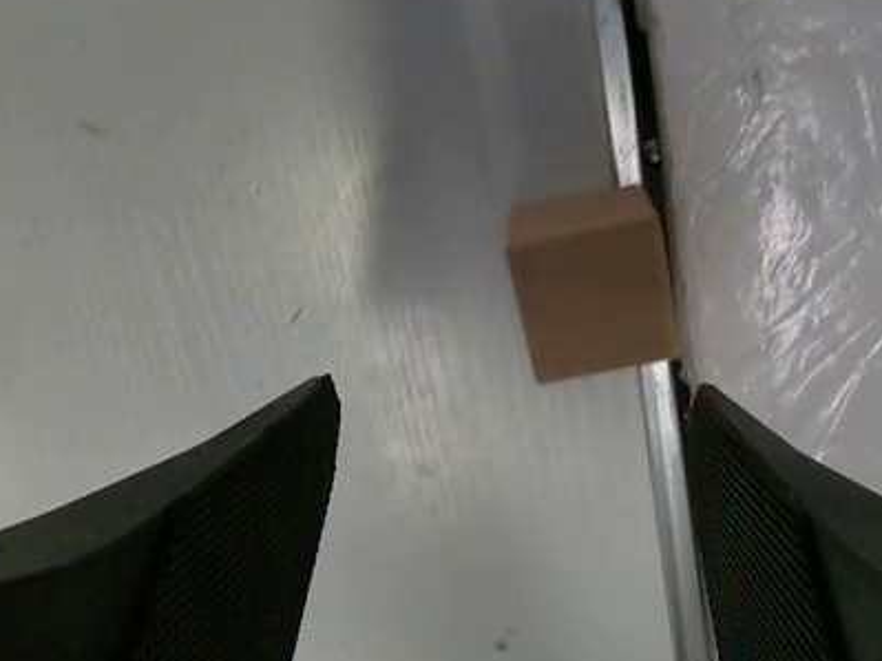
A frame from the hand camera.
Q1. Rotate this picture by 180°. Which side is the glossy edge strip seen at column 834, row 158 on relative to the tan block seen at column 591, row 284, right or left?
A1. left

Q2. From this camera angle, which side of the glossy edge strip seen at column 834, row 158 should you search to find the tan block seen at column 591, row 284: left or right?
A2. left

